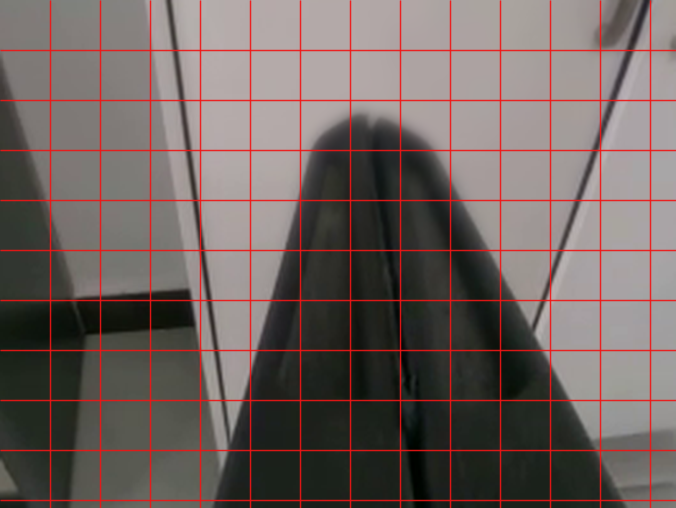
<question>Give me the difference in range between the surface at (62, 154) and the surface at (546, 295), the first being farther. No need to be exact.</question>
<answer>14 centimetres.</answer>
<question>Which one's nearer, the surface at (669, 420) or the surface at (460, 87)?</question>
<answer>The surface at (460, 87).</answer>
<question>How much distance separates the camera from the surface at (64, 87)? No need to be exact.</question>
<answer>76 centimetres.</answer>
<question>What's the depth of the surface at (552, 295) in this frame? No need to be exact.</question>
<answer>69 centimetres.</answer>
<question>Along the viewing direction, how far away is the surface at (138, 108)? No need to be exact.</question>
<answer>79 centimetres.</answer>
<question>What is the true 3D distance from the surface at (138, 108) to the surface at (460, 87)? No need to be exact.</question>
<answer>40 centimetres.</answer>
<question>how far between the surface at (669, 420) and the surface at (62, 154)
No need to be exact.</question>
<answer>68 centimetres.</answer>
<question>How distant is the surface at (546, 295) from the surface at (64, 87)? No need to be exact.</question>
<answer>47 centimetres.</answer>
